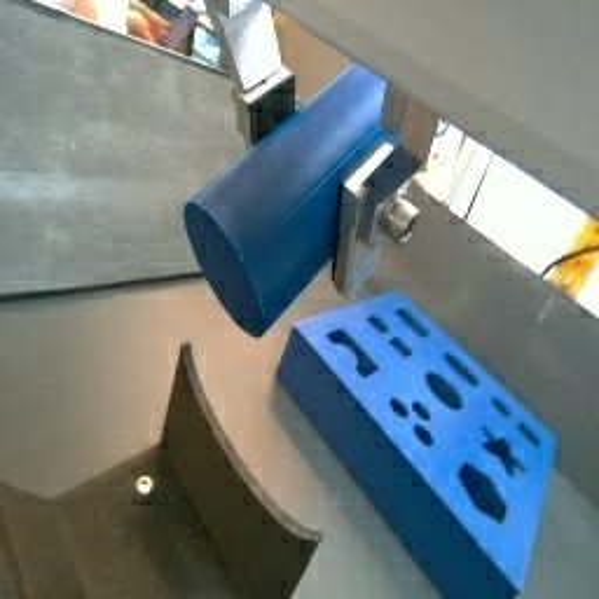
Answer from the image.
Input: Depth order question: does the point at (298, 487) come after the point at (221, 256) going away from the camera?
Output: Yes.
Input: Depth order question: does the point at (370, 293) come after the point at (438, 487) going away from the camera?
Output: Yes.
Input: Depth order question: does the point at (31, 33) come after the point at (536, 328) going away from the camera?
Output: No.
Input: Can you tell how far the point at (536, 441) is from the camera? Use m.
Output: About 0.394 m.
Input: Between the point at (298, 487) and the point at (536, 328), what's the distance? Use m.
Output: About 0.385 m.
